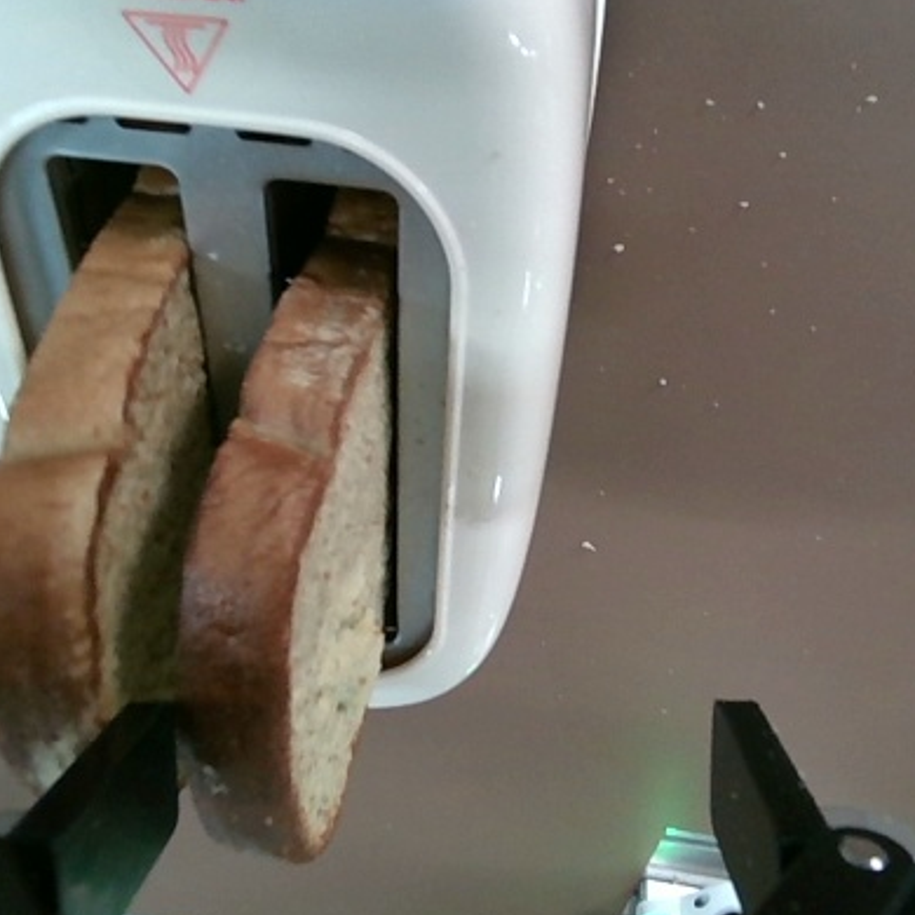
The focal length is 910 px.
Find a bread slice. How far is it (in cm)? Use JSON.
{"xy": [299, 552], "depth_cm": 14.4}
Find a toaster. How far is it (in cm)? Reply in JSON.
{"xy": [240, 111], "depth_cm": 15.4}
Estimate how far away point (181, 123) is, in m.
0.163
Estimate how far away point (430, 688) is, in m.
0.245
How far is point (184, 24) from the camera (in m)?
0.146
